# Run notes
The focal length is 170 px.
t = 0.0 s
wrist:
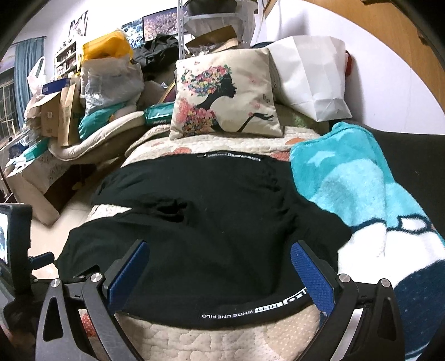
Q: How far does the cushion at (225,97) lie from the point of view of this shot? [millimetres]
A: 479 millimetres
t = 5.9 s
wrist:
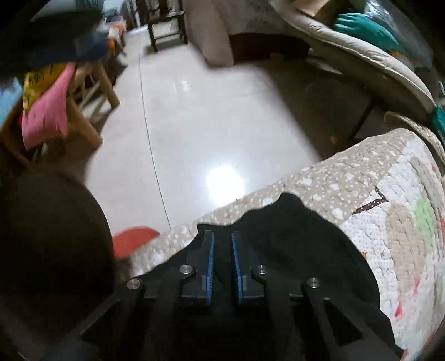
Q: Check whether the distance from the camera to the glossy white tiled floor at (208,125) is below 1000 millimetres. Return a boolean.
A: True
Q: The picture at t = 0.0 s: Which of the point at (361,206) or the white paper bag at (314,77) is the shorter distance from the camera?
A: The point at (361,206)
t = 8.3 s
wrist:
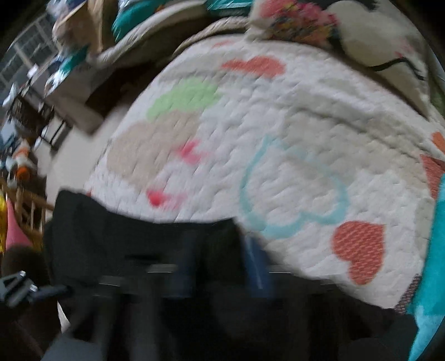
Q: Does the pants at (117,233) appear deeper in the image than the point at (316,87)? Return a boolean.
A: False
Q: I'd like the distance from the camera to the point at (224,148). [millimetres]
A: 158 millimetres
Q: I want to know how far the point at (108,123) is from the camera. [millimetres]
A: 828 millimetres
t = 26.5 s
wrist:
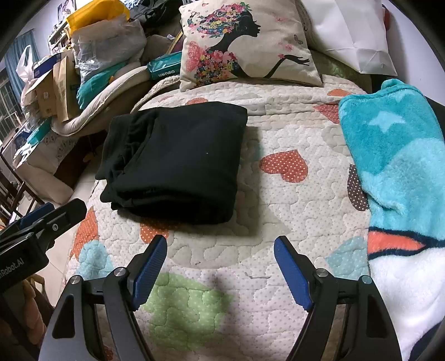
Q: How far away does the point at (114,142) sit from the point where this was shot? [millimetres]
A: 200 millimetres
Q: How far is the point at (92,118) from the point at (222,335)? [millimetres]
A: 739 millimetres
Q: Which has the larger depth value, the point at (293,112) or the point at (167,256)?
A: The point at (293,112)
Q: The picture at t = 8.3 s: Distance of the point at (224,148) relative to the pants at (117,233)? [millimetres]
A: 127 millimetres
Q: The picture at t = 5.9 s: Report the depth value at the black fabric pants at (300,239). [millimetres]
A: 121 millimetres
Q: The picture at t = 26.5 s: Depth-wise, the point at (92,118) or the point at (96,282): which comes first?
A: The point at (96,282)
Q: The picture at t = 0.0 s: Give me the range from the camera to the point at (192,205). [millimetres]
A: 269 millimetres
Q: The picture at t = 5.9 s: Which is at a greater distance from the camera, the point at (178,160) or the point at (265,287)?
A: The point at (178,160)
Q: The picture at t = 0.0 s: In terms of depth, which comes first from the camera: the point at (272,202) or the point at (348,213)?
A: The point at (348,213)
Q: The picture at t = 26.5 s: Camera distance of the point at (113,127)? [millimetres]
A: 202 millimetres
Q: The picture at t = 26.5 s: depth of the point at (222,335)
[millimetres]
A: 111 millimetres
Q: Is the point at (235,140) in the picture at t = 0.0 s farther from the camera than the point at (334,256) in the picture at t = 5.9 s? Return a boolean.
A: True
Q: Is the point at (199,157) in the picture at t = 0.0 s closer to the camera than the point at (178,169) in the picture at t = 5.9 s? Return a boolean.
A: True
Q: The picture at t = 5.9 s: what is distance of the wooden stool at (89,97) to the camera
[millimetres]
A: 445 millimetres
